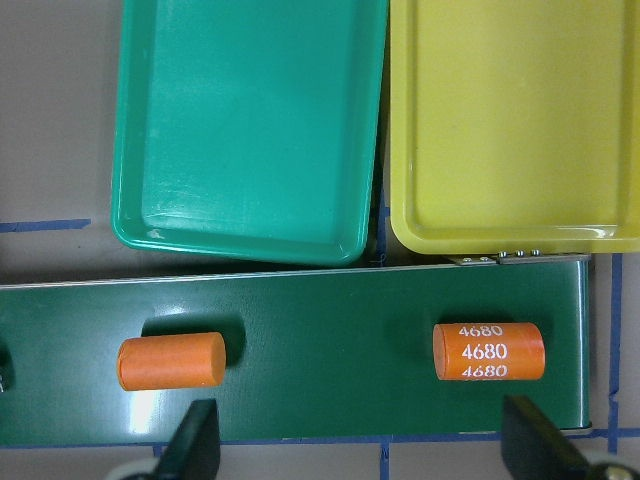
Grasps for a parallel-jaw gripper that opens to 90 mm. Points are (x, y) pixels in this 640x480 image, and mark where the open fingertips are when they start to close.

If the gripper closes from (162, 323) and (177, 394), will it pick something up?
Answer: Yes

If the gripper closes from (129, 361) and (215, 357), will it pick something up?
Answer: No

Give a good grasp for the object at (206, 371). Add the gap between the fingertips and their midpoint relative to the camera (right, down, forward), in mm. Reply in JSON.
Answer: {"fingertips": [[172, 322], [179, 395]], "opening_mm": 66, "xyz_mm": [-129, 105, 412]}

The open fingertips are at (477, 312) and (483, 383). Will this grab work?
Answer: Yes

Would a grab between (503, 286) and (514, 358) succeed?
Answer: No

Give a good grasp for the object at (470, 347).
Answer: [[483, 385], [484, 309]]

